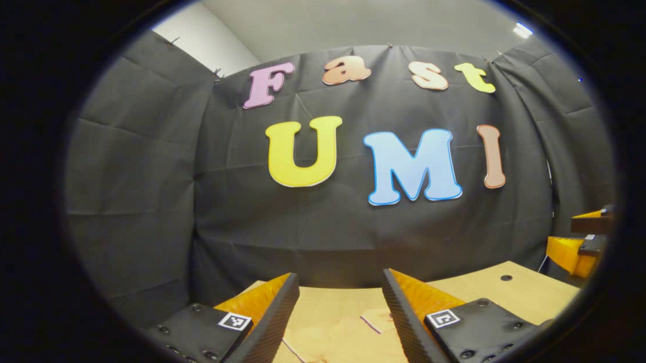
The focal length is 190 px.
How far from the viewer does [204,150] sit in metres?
0.96

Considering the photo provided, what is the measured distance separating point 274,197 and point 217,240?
445 mm

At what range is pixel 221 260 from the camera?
2.678 ft

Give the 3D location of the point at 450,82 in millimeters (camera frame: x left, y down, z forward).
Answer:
(-674, -638, 695)

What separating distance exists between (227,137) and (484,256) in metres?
1.53

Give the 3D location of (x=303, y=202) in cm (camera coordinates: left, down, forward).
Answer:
(8.5, 9.8, 77.5)

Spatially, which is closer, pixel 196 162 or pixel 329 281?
pixel 329 281

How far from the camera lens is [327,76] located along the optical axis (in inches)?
35.51

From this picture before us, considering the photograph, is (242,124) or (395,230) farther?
(242,124)

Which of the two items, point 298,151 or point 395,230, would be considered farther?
point 298,151

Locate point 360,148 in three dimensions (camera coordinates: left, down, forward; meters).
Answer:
(-0.156, -0.162, 0.761)

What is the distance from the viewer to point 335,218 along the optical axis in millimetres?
727

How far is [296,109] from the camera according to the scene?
88.8 cm

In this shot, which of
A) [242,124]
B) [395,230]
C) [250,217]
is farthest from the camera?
[242,124]

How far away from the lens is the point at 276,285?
11.9 cm

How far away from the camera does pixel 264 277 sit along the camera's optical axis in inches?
29.58

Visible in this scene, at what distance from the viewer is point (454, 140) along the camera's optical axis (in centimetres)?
65.5

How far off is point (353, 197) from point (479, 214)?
1.925 ft

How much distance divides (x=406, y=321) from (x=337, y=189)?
2.262 ft

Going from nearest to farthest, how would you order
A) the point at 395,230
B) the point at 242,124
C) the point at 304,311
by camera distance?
the point at 304,311 → the point at 395,230 → the point at 242,124

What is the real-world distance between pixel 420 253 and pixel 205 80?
75.29 inches

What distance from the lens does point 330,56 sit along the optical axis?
0.92 metres

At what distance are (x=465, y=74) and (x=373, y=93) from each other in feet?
2.12
